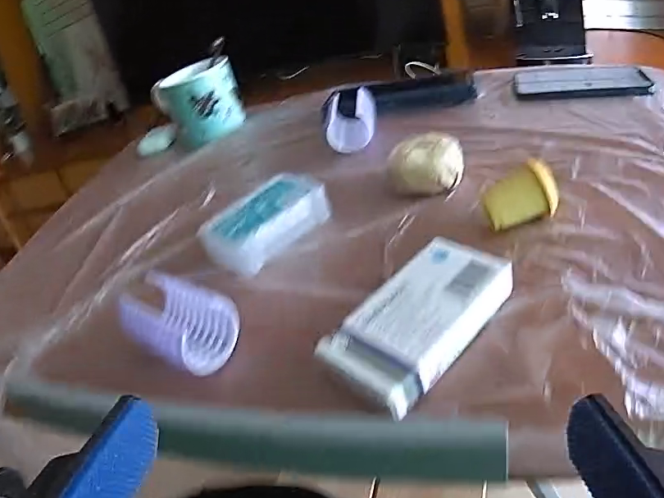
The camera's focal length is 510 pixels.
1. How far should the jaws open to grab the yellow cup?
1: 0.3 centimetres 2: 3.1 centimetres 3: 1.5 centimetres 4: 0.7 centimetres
2: 3.1 centimetres
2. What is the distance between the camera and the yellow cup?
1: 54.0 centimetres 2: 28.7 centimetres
2: 28.7 centimetres
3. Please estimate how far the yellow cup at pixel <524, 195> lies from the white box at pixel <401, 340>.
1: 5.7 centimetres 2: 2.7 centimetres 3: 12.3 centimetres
3: 12.3 centimetres
